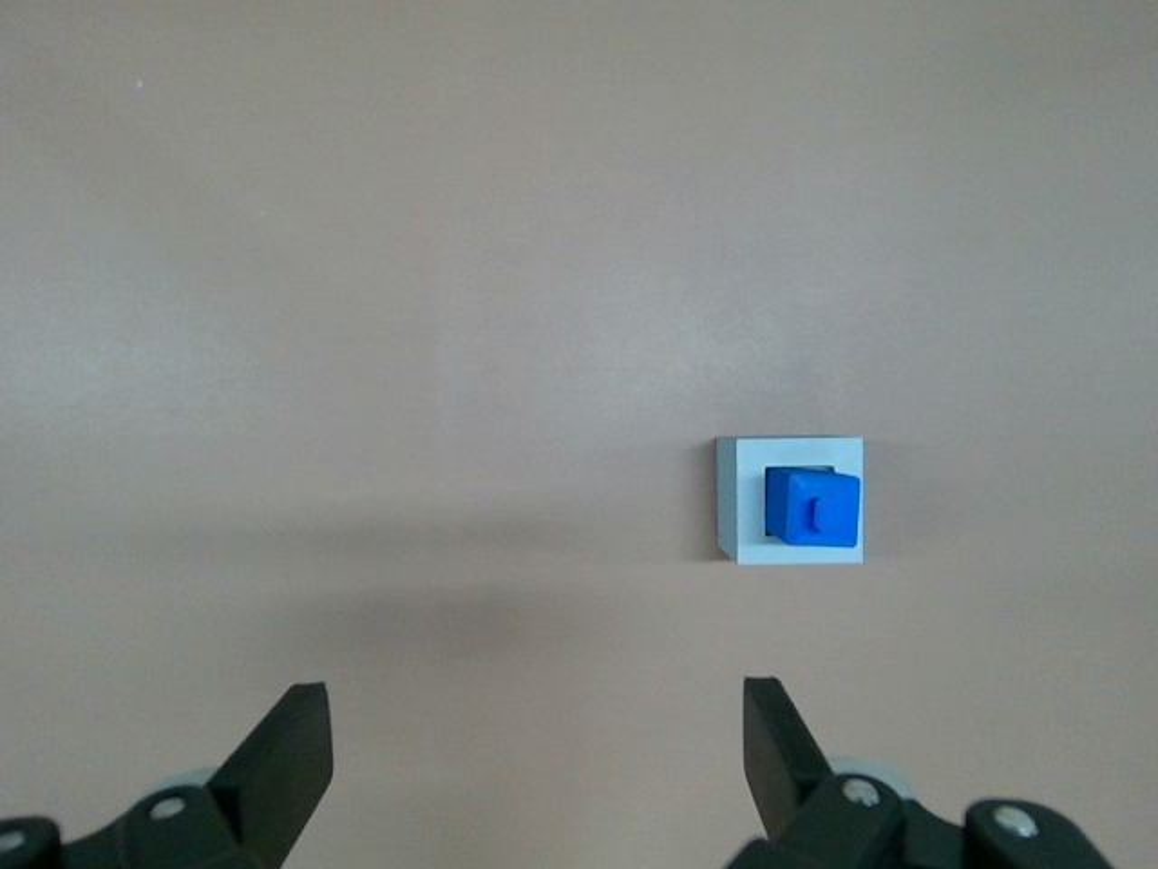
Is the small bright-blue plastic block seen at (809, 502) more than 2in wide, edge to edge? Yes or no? yes
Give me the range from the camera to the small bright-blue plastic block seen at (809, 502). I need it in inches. 17.7
